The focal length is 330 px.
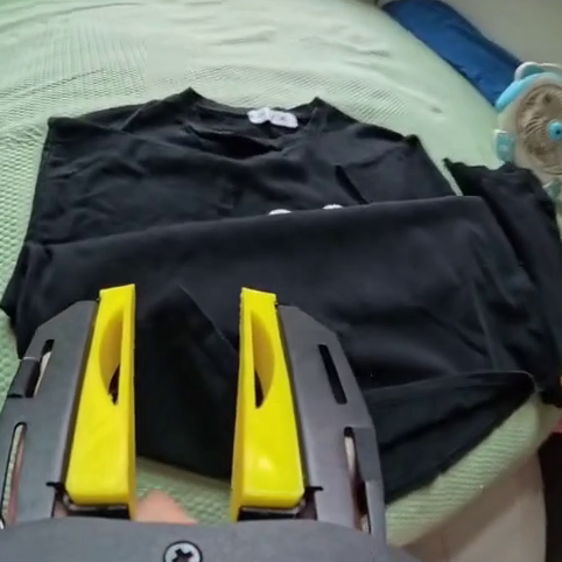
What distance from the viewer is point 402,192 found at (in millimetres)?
461

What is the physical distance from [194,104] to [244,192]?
0.153m

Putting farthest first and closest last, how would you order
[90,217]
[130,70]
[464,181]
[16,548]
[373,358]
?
[464,181] → [130,70] → [373,358] → [90,217] → [16,548]

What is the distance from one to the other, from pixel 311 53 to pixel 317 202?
1.542ft

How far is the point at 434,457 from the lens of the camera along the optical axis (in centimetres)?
30.3

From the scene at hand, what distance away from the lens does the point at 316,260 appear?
347 millimetres

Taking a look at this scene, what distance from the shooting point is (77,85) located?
1.137 ft

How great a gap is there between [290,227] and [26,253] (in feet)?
0.836

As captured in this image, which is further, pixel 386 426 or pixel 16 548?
pixel 386 426

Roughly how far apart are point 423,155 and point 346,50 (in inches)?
16.27

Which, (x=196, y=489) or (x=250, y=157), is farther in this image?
(x=250, y=157)

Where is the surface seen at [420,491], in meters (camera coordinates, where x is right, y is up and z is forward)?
(0.156, -0.205, 0.287)

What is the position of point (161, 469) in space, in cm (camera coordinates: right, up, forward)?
(-8.3, -14.1, 20.7)

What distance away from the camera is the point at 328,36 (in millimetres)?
741

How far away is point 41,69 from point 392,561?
607 mm

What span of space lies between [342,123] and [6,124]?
1.546ft

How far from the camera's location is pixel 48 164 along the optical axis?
0.869 ft

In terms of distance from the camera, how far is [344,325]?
32.8 cm

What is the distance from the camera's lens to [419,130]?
592mm

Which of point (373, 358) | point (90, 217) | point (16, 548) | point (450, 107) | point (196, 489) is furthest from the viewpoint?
point (450, 107)

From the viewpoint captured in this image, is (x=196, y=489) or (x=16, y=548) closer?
(x=16, y=548)

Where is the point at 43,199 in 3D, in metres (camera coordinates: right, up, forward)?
(-0.215, 0.082, 0.246)

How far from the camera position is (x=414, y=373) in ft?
1.111
